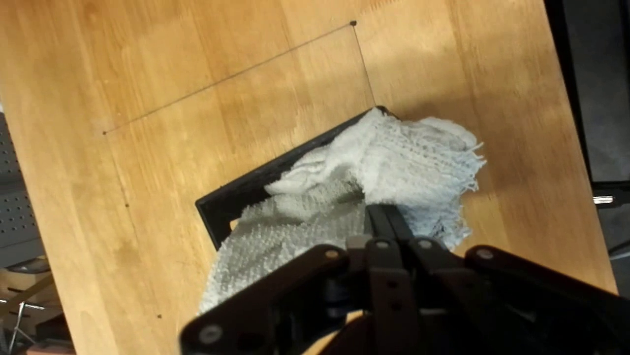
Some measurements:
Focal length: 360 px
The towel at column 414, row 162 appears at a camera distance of 16.1 cm.
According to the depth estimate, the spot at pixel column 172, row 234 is 40.7 cm from the camera.
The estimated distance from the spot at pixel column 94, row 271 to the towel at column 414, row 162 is 44.5 cm.
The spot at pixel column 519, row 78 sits 28.9 cm from the camera.
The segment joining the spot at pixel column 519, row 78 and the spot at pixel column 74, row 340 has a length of 58.8 cm.
